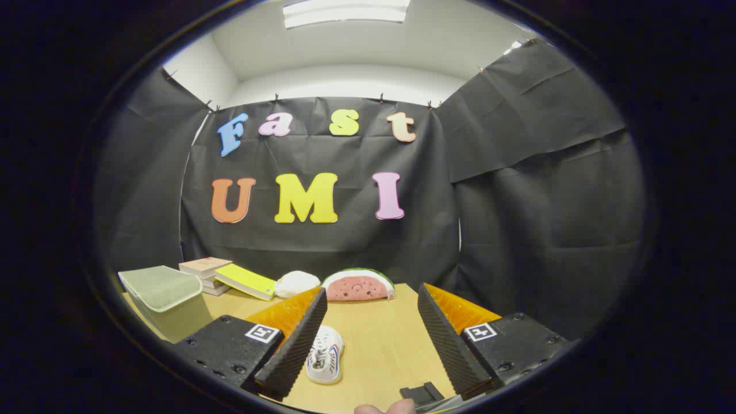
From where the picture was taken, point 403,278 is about 102.4 cm away.
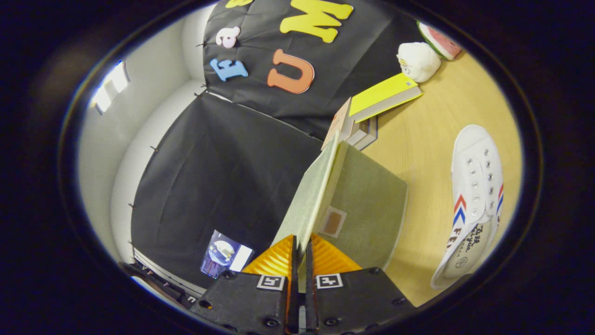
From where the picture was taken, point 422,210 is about 19.0 cm away.
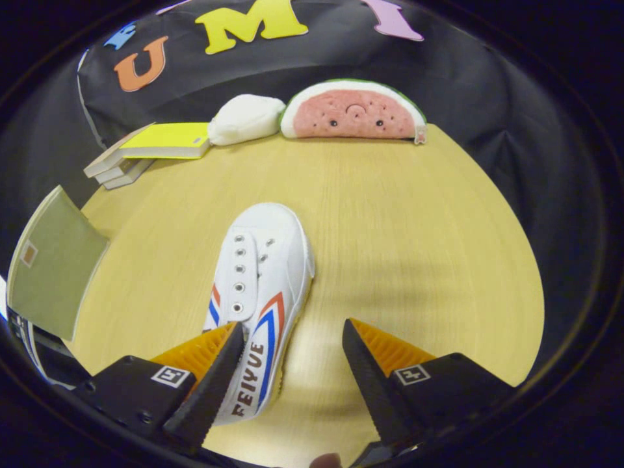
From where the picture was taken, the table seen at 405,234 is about 24.2 cm away.
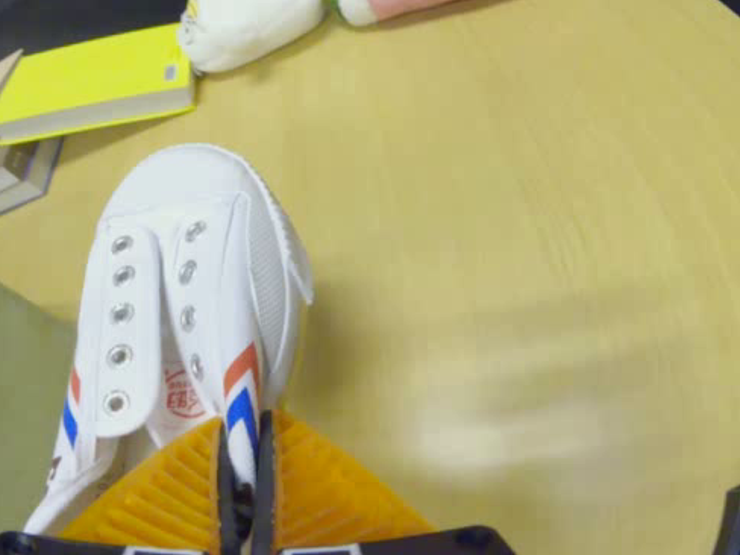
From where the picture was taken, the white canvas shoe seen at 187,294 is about 14.9 cm away.
